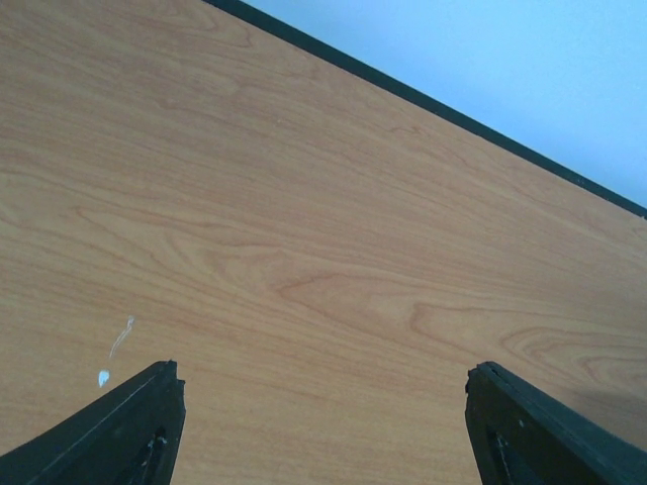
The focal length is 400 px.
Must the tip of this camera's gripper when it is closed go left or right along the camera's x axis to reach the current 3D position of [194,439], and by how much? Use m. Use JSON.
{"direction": "left", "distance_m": 0.074}

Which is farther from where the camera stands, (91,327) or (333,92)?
(333,92)

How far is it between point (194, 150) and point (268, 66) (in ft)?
0.33

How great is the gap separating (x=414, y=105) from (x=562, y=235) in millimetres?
204

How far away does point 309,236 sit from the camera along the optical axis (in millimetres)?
293

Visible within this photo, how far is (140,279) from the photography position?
240 mm

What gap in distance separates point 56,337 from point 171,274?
0.228 ft

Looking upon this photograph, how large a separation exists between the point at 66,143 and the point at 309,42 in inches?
8.90

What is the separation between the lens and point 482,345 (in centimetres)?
32.6

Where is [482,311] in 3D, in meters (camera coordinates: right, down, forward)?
(0.138, 0.058, 0.336)

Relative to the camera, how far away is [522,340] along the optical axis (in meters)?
0.34

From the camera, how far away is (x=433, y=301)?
1.045 ft

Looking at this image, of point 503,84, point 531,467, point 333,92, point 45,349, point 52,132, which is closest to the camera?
point 531,467

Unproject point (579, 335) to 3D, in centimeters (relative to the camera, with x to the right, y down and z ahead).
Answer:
(24.7, 8.8, 37.3)

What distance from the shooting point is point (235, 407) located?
24.1 centimetres

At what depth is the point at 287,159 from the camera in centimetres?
30.4

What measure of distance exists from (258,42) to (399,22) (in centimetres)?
12.3

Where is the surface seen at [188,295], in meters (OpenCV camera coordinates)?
(-0.083, 0.033, 0.249)

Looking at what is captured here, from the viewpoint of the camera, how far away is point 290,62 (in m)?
0.33

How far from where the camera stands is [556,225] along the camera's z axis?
0.41 metres

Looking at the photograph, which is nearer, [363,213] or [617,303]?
[363,213]

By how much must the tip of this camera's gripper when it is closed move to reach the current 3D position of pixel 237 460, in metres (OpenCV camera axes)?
(-0.051, 0.094, 0.138)

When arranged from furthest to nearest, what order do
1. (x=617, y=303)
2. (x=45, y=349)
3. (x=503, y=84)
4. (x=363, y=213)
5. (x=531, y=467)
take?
1. (x=617, y=303)
2. (x=503, y=84)
3. (x=363, y=213)
4. (x=45, y=349)
5. (x=531, y=467)

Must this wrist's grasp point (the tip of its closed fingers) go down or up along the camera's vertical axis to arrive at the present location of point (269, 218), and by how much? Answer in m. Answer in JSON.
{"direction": "up", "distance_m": 0.053}

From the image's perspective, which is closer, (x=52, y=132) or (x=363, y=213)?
(x=52, y=132)

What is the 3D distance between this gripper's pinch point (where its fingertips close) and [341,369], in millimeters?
186

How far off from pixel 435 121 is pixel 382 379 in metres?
0.24
